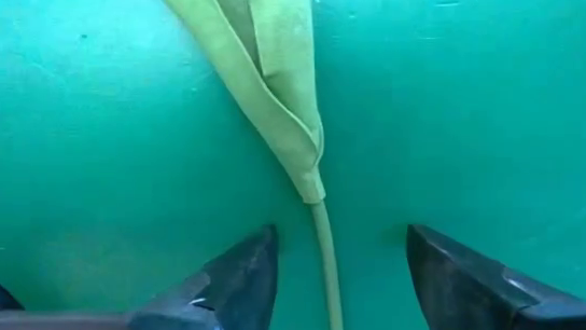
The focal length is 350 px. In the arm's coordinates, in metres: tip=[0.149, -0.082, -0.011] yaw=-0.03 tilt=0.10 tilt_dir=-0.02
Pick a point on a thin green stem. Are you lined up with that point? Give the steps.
Thin green stem: pixel (328, 279)
Spot straight below the gripper: (341, 240)
Error right in the picture ≈ -0.005 m
Error up in the picture ≈ -0.012 m
Picture right, in the arm's axes = (cos(yaw), sin(yaw)) = (cos(-0.03), sin(-0.03)) = (1.000, -0.030)
Picture up, in the arm's axes = (-sin(yaw), cos(yaw)) = (0.030, 1.000)
Move = error right · picture right + error up · picture up = -0.005 · (1.000, -0.030) + (-0.012) · (0.030, 1.000) = (-0.005, -0.012) m
New position = tip + move = (0.149, -0.082) + (-0.005, -0.012) = (0.144, -0.094) m
Distance to move = √((-0.005)² + (-0.012)²) = 0.013 m
Lined up (within 0.02 m)? 0.013 < 0.02, so yes
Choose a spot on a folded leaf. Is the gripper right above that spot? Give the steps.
Folded leaf: pixel (274, 80)
Spot straight below the gripper: (341, 240)
Error right in the picture ≈ -0.019 m
Error up in the picture ≈ 0.048 m
Picture right, in the arm's axes = (cos(yaw), sin(yaw)) = (cos(-0.03), sin(-0.03)) = (1.000, -0.030)
Picture up, in the arm's axes = (-sin(yaw), cos(yaw)) = (0.030, 1.000)
Move = error right · picture right + error up · picture up = -0.019 · (1.000, -0.030) + 0.048 · (0.030, 1.000) = (-0.018, 0.049) m
New position = tip + move = (0.149, -0.082) + (-0.018, 0.049) = (0.131, -0.033) m
Distance to move = √((-0.018)² + 0.049²) = 0.052 m
Lined up (within 0.02 m)? 0.052 ≥ 0.02, so no
